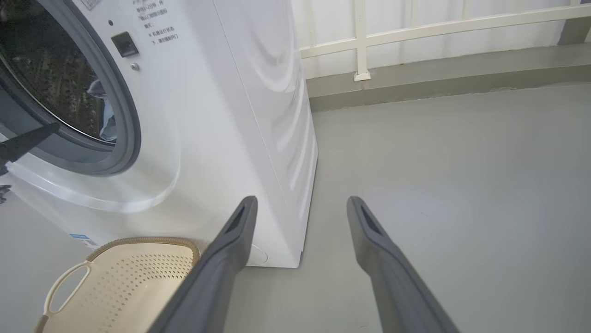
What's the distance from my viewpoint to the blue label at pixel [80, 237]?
52.1 centimetres

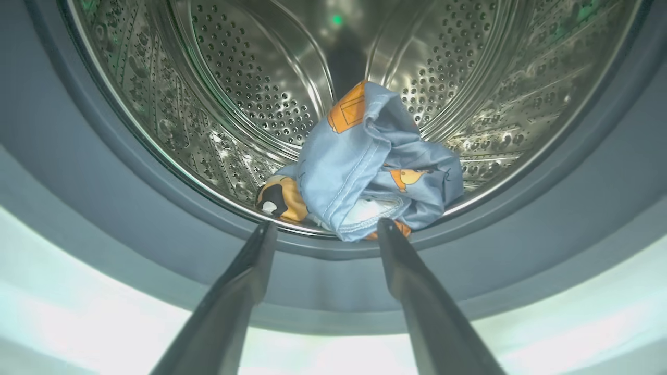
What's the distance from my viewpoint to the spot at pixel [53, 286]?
11.8 centimetres

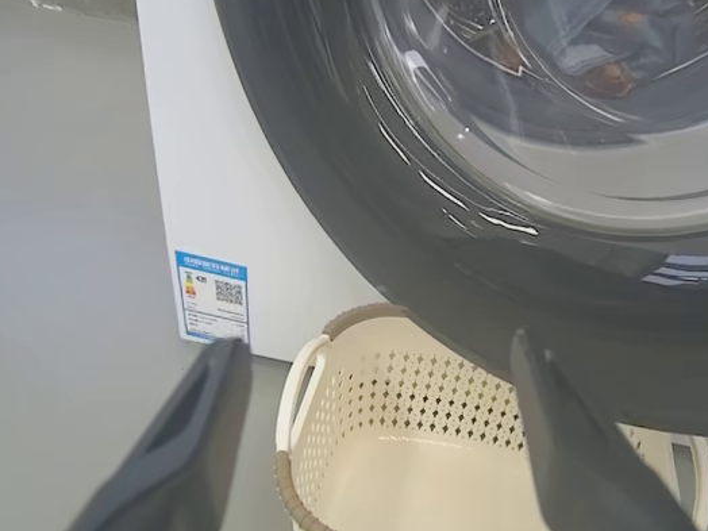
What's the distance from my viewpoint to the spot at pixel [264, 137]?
47.7 centimetres

